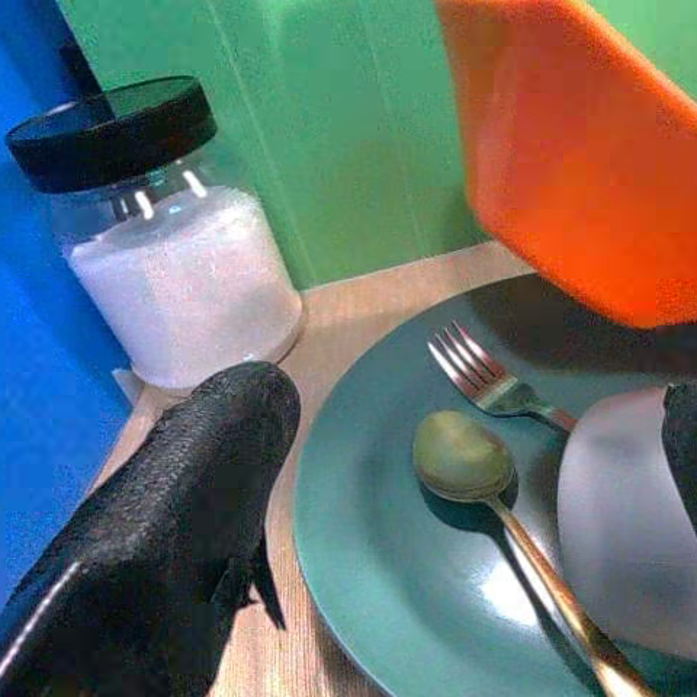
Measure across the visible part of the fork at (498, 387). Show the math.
Physical span ≈ 2.2 cm
Edge pixels: (481, 408), (510, 373)
Span in pixels = √((510 - 481)² + (408 - 373)²) = 45 px
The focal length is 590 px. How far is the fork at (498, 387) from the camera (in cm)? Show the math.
Distance from the camera = focal length × physical span / span in pixels = 590 × 2.2 / 45 = 28.8 cm
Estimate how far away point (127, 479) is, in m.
0.065
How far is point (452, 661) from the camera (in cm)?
17.4
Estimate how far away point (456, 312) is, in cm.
30.6
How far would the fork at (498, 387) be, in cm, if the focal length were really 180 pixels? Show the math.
Distance from the camera = focal length × physical span / span in pixels = 180 × 2.2 / 45 = 8.8 cm
